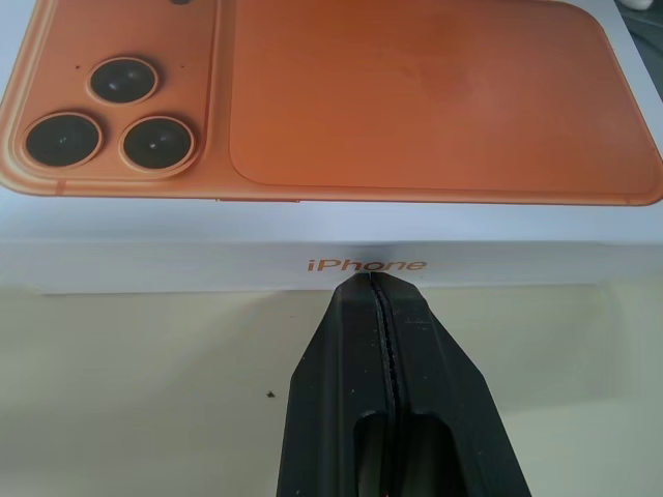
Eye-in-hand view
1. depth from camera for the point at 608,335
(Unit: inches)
Roughly 4.9 in
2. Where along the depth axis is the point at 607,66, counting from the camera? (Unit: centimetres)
Roughly 10.9 cm
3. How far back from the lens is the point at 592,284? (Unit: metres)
Roughly 0.125 m
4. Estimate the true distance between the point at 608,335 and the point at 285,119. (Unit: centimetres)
Roughly 11.7 cm
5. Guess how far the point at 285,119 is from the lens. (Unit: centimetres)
Roughly 8.8 cm
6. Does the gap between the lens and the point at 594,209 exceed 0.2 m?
No
